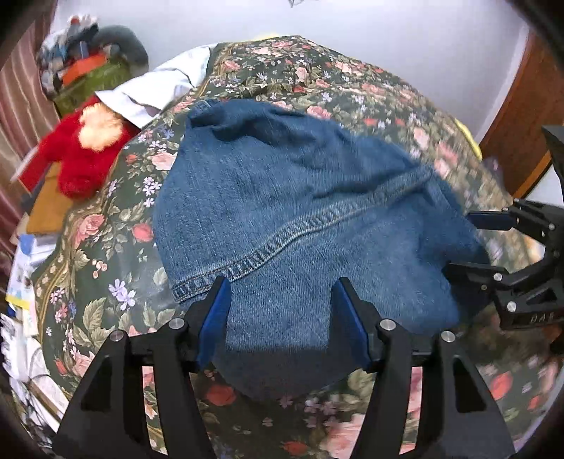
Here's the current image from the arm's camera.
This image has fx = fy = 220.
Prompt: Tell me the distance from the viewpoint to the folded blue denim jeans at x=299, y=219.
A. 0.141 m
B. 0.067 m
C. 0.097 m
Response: A

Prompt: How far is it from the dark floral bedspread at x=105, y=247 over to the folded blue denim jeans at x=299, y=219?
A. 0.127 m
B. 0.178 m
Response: B

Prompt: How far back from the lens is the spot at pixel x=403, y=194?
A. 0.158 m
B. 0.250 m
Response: A

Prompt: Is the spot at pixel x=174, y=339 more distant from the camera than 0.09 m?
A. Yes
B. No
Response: B

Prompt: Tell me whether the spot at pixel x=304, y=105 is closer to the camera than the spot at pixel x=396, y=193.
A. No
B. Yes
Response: A

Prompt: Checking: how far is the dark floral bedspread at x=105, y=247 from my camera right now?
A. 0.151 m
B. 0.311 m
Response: A

